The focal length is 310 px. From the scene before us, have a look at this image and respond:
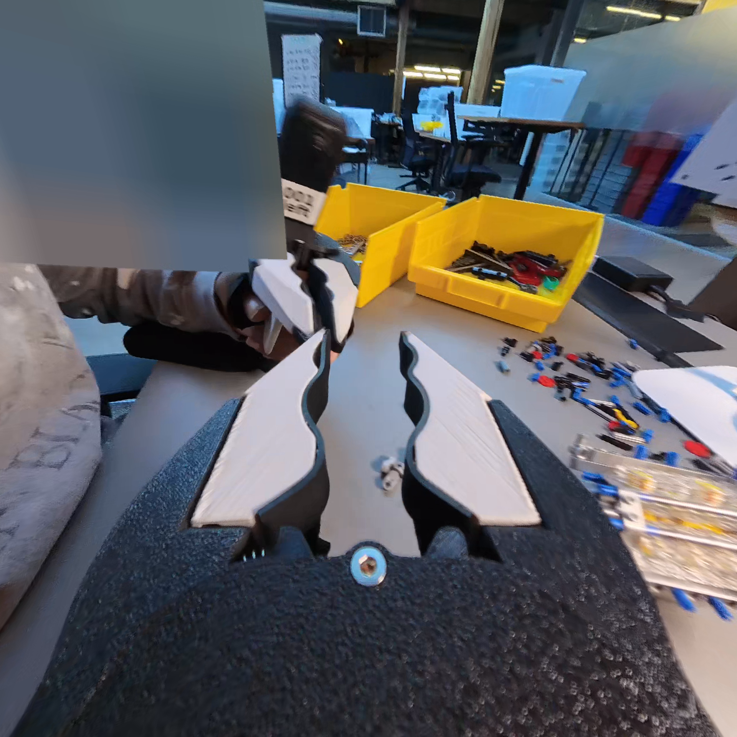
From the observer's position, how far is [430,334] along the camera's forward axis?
39.5 centimetres

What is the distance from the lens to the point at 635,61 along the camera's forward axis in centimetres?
370.8

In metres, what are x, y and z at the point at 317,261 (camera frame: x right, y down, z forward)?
(-0.037, -0.077, 0.221)

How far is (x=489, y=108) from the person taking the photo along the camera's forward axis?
329.2 centimetres

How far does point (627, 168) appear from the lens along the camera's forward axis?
4193 mm

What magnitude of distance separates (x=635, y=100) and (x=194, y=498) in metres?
5.961

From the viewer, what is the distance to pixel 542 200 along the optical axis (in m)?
4.824

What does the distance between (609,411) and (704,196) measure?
249.05 inches

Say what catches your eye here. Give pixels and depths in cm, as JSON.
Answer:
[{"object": "white sheet", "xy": [698, 399], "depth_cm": 31.7}, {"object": "table", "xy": [359, 399], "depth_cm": 30.0}]

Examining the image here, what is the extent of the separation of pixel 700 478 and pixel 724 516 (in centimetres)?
2.2

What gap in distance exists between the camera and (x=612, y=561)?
0.057 metres

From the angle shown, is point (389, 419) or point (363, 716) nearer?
point (363, 716)

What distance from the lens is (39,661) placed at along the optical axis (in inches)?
5.92

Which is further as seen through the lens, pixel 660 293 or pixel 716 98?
pixel 716 98

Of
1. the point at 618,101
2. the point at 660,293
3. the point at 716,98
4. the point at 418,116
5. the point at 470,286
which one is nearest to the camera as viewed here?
the point at 470,286

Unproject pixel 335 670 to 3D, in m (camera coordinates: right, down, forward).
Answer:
(-0.004, 0.040, 0.041)

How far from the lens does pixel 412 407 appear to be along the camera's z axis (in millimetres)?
108

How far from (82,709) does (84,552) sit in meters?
0.213
